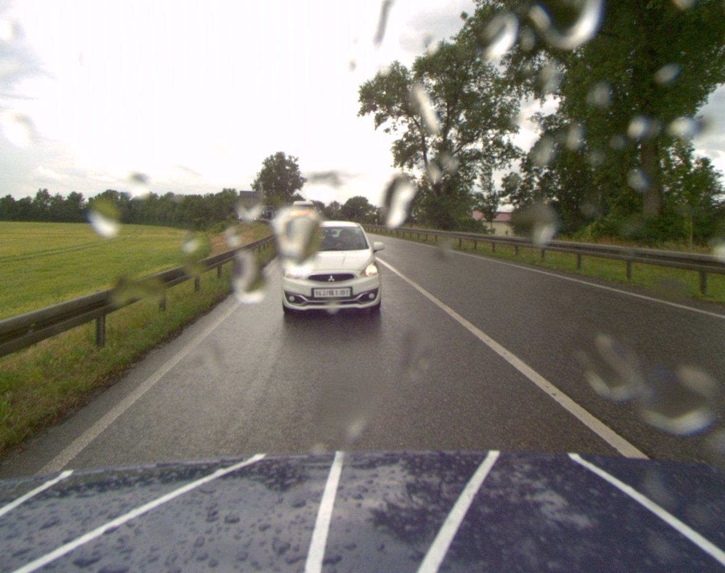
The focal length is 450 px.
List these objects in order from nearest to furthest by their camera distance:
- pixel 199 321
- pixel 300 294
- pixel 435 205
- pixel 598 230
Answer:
pixel 300 294 < pixel 199 321 < pixel 598 230 < pixel 435 205

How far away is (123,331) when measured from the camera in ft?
20.7

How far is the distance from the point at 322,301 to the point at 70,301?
1309 cm

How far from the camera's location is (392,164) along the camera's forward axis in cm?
5215

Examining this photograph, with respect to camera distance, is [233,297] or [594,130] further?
[594,130]

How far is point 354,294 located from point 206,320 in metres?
2.73

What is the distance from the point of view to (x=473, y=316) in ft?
25.3

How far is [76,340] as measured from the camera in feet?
15.8

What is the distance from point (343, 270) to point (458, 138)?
48.1 metres

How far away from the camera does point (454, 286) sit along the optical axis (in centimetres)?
1074

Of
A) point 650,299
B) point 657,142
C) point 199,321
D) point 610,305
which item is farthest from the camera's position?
point 657,142

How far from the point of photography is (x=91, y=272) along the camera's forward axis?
1009 inches

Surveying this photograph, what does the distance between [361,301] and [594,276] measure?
8.08m

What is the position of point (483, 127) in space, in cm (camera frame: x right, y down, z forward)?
(1272, -1669, 4654)

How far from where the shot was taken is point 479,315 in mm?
7775

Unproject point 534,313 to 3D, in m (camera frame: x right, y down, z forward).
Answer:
(2.86, 0.41, 7.83)

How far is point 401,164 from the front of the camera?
171 feet

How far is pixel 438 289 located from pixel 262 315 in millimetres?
4239

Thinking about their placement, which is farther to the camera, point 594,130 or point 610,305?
point 594,130

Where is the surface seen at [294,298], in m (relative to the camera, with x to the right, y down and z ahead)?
(-1.03, 0.17, 6.96)

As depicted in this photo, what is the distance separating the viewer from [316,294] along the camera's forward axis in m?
6.87

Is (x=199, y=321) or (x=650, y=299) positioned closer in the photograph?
(x=199, y=321)

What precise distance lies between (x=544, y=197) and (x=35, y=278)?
1735 inches
